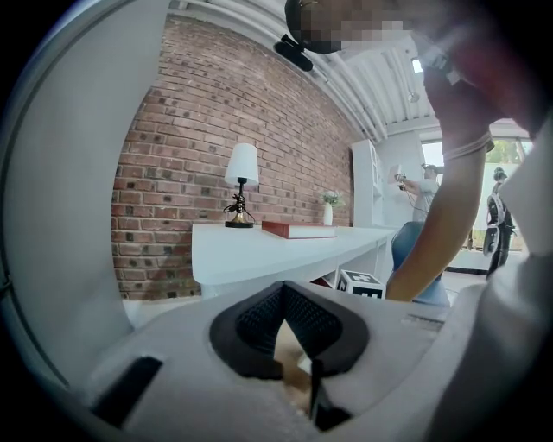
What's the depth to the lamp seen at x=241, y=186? 59.6 centimeters
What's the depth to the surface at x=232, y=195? 72.4 centimeters
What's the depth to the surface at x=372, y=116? 170.4 centimeters
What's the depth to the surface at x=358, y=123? 190.0 centimeters
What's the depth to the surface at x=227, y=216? 71.4 centimeters
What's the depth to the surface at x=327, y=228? 36.6 centimeters
